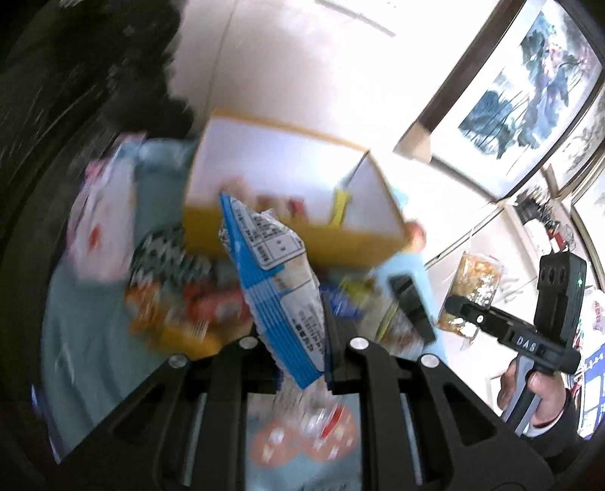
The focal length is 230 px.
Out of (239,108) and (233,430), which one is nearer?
(233,430)

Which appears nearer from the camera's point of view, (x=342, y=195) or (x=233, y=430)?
(x=233, y=430)

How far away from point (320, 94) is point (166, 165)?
1.079 feet

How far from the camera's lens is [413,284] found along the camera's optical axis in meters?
0.44

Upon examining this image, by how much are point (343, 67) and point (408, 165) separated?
0.35 meters

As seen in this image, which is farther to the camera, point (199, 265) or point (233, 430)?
point (199, 265)

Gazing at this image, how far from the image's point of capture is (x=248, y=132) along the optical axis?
376 millimetres

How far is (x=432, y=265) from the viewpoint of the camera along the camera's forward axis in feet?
3.90

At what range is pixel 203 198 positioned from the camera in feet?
1.18

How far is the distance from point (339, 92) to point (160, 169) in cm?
38.0

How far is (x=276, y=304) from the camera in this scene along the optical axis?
69mm

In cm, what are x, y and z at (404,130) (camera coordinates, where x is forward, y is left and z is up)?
(49.7, -25.9, 27.8)

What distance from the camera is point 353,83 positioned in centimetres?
39.2

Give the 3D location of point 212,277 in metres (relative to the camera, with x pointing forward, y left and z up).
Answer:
(0.304, 0.123, -0.050)

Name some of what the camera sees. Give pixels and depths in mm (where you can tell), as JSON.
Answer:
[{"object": "open yellow box", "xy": [340, 246], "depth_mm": 312}, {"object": "table", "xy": [91, 340]}, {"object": "white bag", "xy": [98, 227]}]

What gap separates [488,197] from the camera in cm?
71.3

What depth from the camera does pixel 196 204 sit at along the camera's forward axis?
215mm

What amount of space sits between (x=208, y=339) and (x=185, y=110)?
37.5cm
